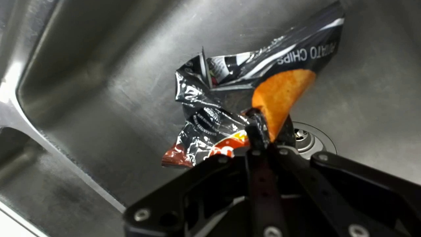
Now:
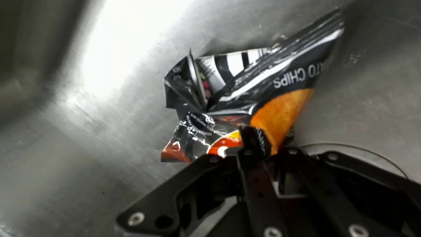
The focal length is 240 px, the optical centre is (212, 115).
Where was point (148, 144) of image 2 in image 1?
[170, 120]
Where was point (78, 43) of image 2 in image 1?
[133, 49]
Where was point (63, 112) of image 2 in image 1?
[112, 95]
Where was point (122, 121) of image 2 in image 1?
[154, 103]
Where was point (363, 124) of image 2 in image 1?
[308, 108]
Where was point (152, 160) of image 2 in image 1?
[171, 132]
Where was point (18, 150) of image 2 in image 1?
[86, 119]
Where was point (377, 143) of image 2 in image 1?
[316, 119]
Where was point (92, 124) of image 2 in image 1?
[131, 105]
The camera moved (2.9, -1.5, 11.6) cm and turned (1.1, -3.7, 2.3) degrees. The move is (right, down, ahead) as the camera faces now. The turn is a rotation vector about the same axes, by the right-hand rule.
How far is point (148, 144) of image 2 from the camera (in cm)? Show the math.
In image 1: (170, 120)
Lens distortion: small
Corrected for the turn = (170, 120) rotated by (-1.1, 3.7, -2.3) degrees = (186, 126)
Disparity in x = 186 - 148 = 38 px
Pixels from centre = 186 - 212 = -26 px
Depth = (focal length × move right - pixels from centre × move ahead) / disparity = (240 × 2.9 - (-26) × 11.6) / 38 = (696 - (-301.6)) / 38 = 997.6 / 38 = 26.3 cm
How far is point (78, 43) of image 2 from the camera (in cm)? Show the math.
In image 1: (133, 49)
Lens distortion: small
Corrected for the turn = (133, 49) rotated by (-1.1, 3.7, -2.3) degrees = (148, 58)
Disparity in x = 148 - 78 = 70 px
Pixels from centre = 148 - 212 = -64 px
Depth = (focal length × move right - pixels from centre × move ahead) / disparity = (240 × 2.9 - (-64) × 11.6) / 70 = (696 - (-742.4)) / 70 = 1438.4 / 70 = 20.5 cm
